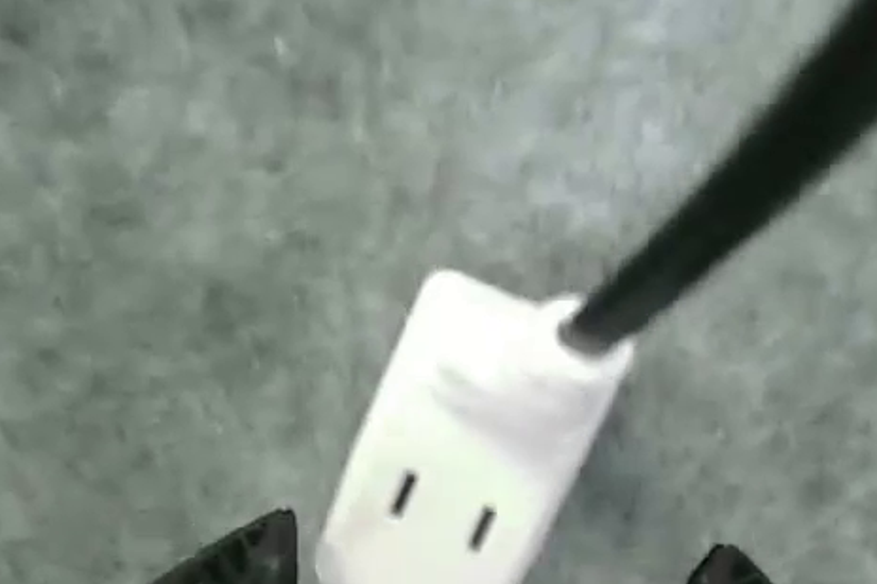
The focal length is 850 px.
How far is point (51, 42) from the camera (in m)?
0.153
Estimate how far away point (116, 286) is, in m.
0.154
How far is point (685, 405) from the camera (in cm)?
14.7
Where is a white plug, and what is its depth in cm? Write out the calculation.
Pixel: (486, 414)
Endpoints: (366, 420), (557, 512)
Apparent size = sqrt((557 - 366)^2 + (512 - 420)^2) = 212 px
Real size ≈ 3.1 cm
Distance = focal length * real size / apparent size = 850 * 3.1 / 212 = 12.4 cm
